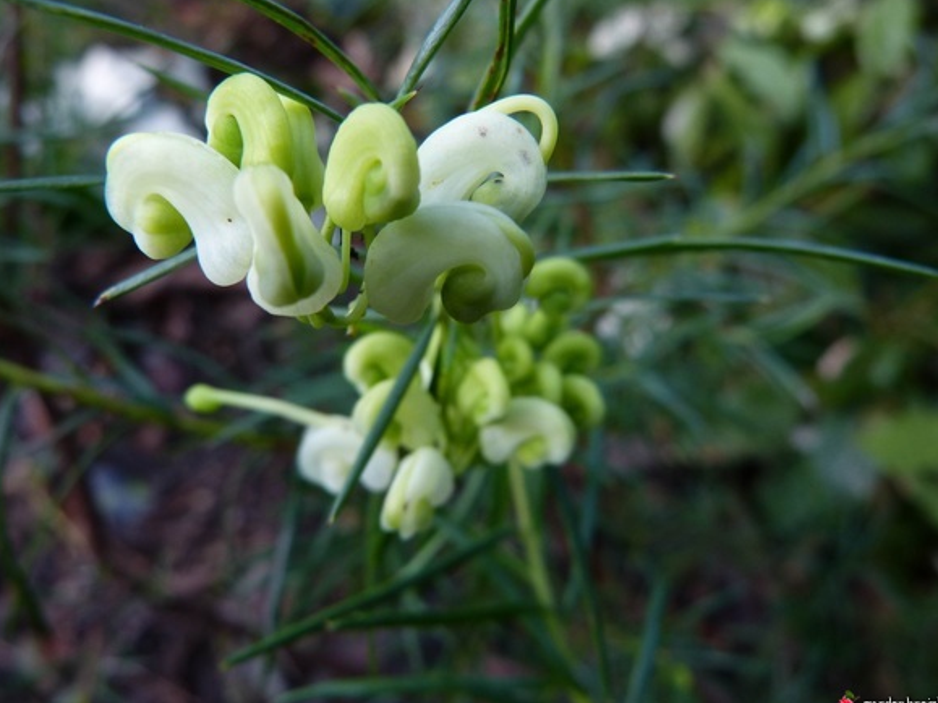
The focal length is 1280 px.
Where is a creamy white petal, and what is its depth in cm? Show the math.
Location: (179, 201)
Edge pixels: (115, 141), (248, 268)
Span in pixels = √((248 − 115)² + (268 − 141)²) = 184 px
Real span ≈ 1.1 cm
Depth = focal length × real span / span in pixels = 1280 × 1.1 / 184 = 7.7 cm
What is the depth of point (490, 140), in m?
0.080
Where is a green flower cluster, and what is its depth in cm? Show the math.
Location: (349, 196)
Edge pixels: (106, 190), (527, 213)
Span in pixels = √((527 − 106)² + (213 − 190)²) = 422 px
Real span ≈ 2.6 cm
Depth = focal length × real span / span in pixels = 1280 × 2.6 / 422 = 7.9 cm
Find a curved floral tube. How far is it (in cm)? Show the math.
Location: (451, 255)
Edge pixels: (365, 276), (532, 250)
Span in pixels = √((532 − 365)² + (276 − 250)²) = 169 px
Real span ≈ 1.0 cm
Depth = focal length × real span / span in pixels = 1280 × 1.0 / 169 = 7.6 cm
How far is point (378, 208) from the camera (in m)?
0.075
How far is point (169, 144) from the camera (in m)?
0.078
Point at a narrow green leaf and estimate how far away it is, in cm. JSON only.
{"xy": [754, 248], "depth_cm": 8.9}
